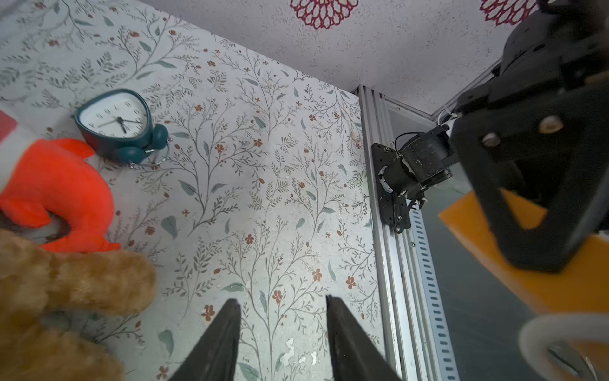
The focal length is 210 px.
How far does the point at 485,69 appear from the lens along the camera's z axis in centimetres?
57.6

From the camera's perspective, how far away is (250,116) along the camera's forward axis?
431mm

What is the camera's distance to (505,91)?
0.114m

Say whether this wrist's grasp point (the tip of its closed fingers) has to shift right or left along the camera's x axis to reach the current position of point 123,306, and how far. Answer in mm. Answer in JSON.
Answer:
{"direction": "left", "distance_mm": 162}

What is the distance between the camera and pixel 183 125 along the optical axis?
1.215ft

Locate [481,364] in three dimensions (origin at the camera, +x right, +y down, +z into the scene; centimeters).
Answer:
(34.2, 29.3, 37.9)

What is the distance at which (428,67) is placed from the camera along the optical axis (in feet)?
1.908

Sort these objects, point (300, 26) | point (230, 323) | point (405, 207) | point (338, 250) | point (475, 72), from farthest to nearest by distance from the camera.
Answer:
point (475, 72) → point (300, 26) → point (405, 207) → point (338, 250) → point (230, 323)

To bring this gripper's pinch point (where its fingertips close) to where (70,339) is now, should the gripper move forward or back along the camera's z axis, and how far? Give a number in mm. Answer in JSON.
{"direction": "forward", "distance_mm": 91}

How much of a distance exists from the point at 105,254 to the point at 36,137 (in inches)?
8.03

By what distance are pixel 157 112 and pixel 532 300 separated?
45.9 centimetres

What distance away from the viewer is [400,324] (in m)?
0.349

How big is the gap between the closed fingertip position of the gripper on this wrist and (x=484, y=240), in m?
0.099

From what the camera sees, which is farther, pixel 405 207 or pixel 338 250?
pixel 405 207

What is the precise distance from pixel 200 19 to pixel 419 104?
2.196ft

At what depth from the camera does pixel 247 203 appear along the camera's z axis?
350mm

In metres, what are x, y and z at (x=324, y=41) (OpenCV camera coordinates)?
(0.090, -0.357, 0.554)

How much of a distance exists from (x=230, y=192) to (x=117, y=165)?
0.524ft

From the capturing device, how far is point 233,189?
35.1 centimetres

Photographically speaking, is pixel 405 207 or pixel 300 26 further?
pixel 300 26

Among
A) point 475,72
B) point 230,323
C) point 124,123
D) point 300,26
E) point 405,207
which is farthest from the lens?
point 475,72

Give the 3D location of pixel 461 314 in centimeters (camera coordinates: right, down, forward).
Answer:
(33.0, 22.7, 40.8)

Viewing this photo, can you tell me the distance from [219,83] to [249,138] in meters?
0.135

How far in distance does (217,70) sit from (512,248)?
20.08 inches

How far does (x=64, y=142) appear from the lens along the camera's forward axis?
28.3cm

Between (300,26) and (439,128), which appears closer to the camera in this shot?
(439,128)

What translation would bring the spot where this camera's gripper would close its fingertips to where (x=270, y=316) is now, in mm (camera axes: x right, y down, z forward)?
(-27, 114, 197)
